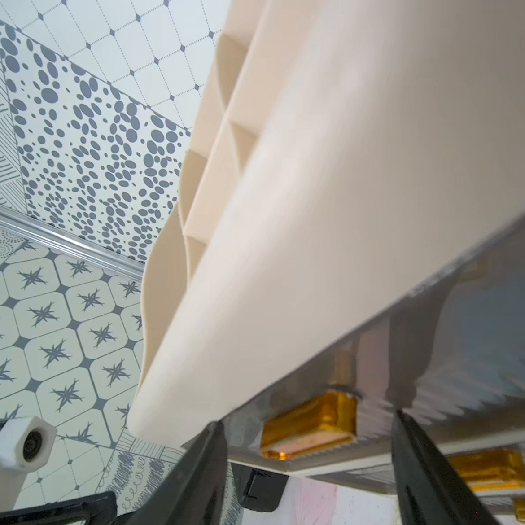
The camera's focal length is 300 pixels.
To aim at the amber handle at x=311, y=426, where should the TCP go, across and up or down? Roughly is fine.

right: 0 cm, up: 1 cm

